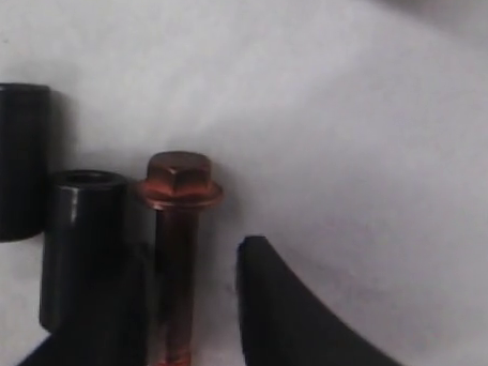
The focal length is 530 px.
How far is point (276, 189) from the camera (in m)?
0.13
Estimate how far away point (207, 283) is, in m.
0.13
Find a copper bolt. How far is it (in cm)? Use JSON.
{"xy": [178, 187], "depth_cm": 11.2}
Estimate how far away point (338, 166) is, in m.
0.13
